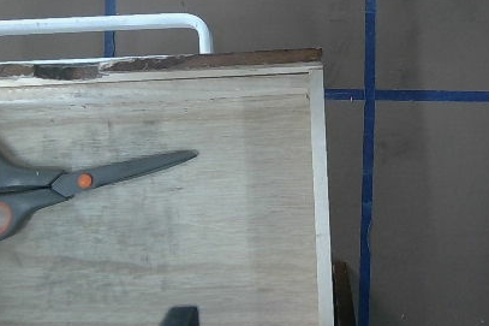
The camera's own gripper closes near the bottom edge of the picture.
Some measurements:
Operator: How far are you from the scissors seen at (3, 193)? Measure from the fingertips. Round it. Answer in a sentence.
Robot: The scissors seen at (3, 193) sit 34 cm from the gripper's fingertips.
